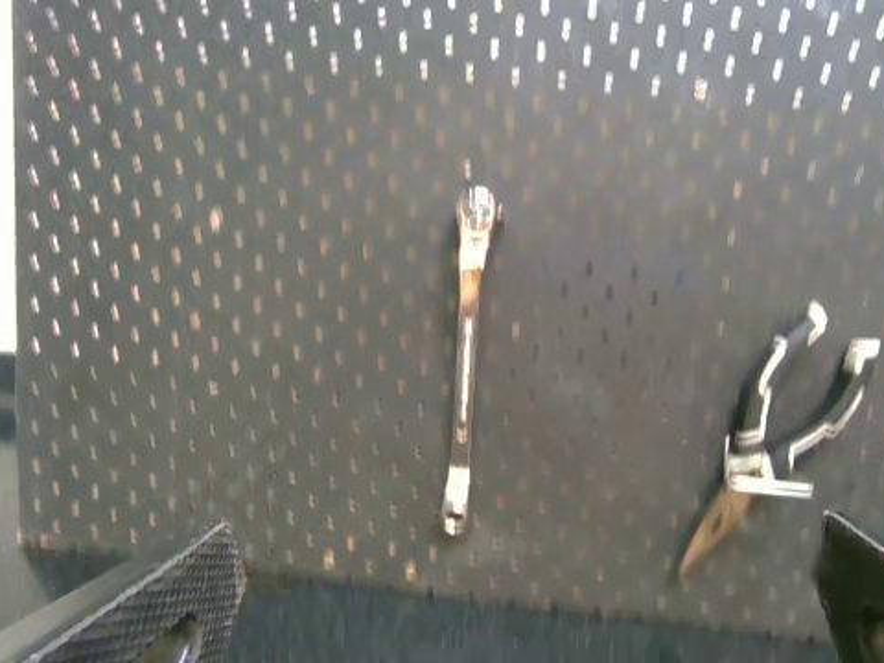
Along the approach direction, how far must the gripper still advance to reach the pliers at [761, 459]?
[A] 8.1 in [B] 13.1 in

A

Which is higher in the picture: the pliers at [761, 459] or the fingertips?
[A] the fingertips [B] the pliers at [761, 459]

B

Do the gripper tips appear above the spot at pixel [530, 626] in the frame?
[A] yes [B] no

A

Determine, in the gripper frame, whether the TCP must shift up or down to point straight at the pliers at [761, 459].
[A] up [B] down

B

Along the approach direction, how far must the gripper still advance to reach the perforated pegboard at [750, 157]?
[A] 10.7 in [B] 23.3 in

A

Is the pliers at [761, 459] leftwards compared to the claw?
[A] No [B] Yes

A

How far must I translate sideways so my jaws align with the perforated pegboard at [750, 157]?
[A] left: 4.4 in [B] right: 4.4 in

B

